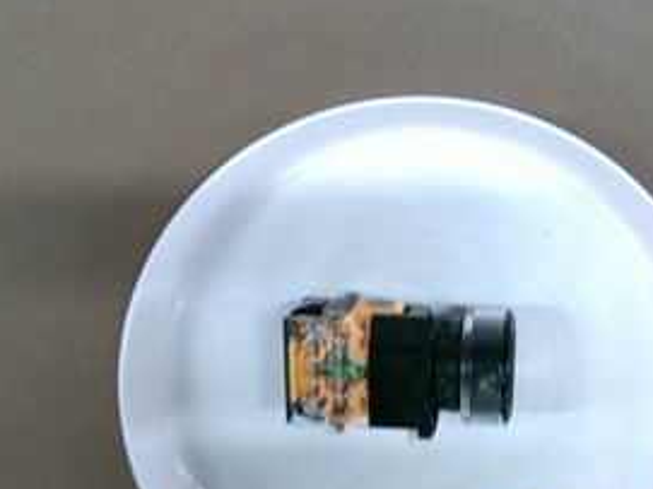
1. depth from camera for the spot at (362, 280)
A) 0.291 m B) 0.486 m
A) 0.291 m
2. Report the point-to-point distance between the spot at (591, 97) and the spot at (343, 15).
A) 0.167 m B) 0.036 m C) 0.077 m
C) 0.077 m
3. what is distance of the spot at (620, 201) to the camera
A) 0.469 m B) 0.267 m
B) 0.267 m
